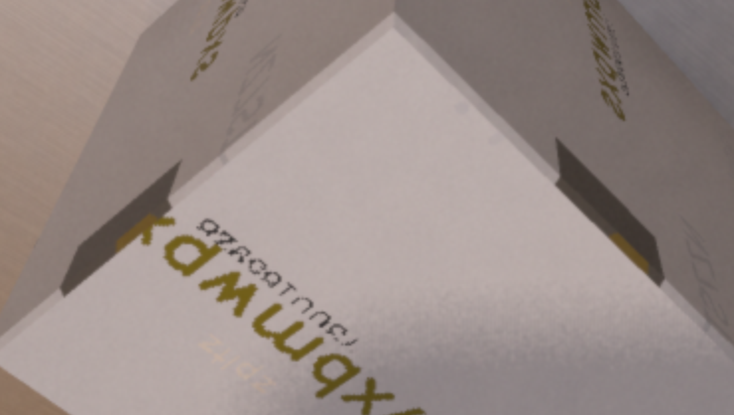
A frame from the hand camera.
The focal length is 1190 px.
- Depth to the spot at pixel (80, 219), please.
A. 135 mm
B. 64 mm
- A.
- What distance is the box at (433, 265) from the camera at?
A. 65 mm
B. 117 mm
- B.
- Let me know whether the spot at pixel (354, 271) is farther from the camera than 200 mm.
A. No
B. Yes
- A.
- Tell me the distance from the camera to the spot at pixel (699, 50).
A. 183 mm
B. 306 mm
- A.
- What distance separates the spot at pixel (371, 22) from the camera?
A. 104 mm
B. 264 mm
C. 166 mm
D. 66 mm
- A.
- Can you tell me which is farther away, the spot at pixel (16, 195) or the spot at pixel (673, 165)?
A. the spot at pixel (16, 195)
B. the spot at pixel (673, 165)
- A.
- Measure how far the box at (433, 265) and the spot at pixel (673, 165) are from each other.
A. 23 mm
B. 84 mm
C. 44 mm
D. 12 mm
- C.
- Any idea how far the spot at pixel (354, 271) is from the spot at pixel (80, 219)?
A. 145 mm
B. 36 mm
C. 18 mm
D. 72 mm
- B.
